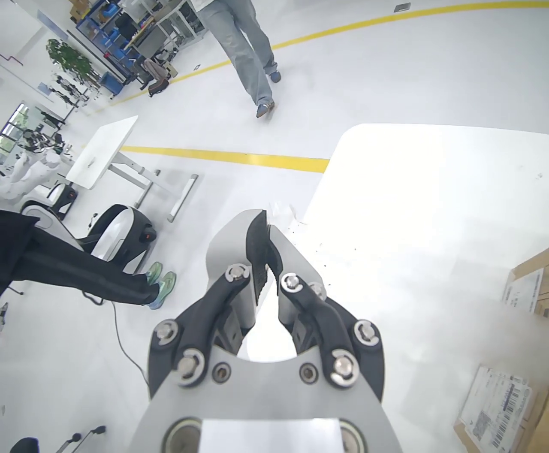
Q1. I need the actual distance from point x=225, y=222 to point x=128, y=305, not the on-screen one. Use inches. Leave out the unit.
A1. 41.3

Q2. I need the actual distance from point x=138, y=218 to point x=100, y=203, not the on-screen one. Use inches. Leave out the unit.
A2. 62.0

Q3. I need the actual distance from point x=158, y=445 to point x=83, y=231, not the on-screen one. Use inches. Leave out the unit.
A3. 137.0

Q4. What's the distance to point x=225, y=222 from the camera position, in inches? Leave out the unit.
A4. 56.2

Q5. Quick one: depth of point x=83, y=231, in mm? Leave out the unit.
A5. 2577

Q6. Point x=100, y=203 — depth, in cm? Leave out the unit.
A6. 265.0

